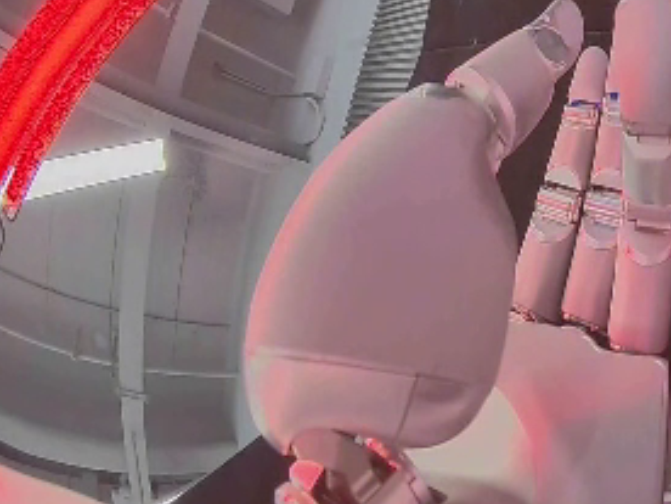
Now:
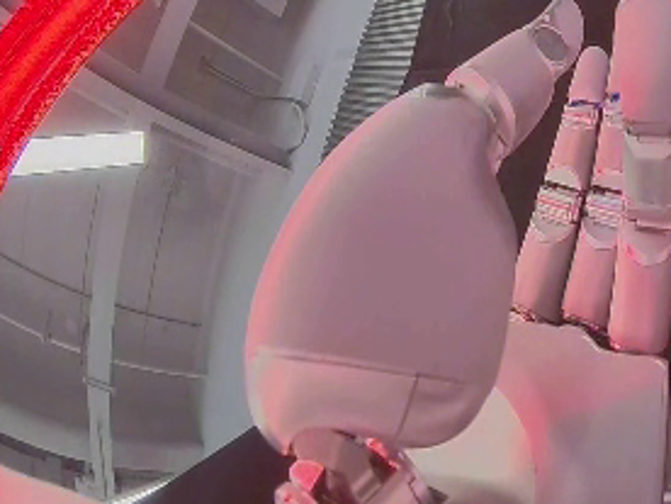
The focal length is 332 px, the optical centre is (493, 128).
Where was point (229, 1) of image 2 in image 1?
[238, 4]
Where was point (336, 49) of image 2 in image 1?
[347, 40]
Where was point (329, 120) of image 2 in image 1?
[345, 110]
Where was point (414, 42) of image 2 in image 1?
[424, 24]
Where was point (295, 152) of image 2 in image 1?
[313, 145]
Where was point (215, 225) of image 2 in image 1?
[238, 226]
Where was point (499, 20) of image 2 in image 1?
out of view
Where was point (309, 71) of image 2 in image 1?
[322, 65]
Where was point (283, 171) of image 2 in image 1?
[302, 165]
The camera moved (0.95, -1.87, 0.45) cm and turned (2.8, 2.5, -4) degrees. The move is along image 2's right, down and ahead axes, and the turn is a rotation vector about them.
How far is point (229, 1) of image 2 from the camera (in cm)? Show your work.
Match in image 1: (238, 4)
Lens distortion: too large to triangulate
Depth ≈ 139.6 cm
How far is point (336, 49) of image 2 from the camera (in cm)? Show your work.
Match in image 1: (347, 40)
Lens distortion: too large to triangulate
Depth ≈ 169.6 cm
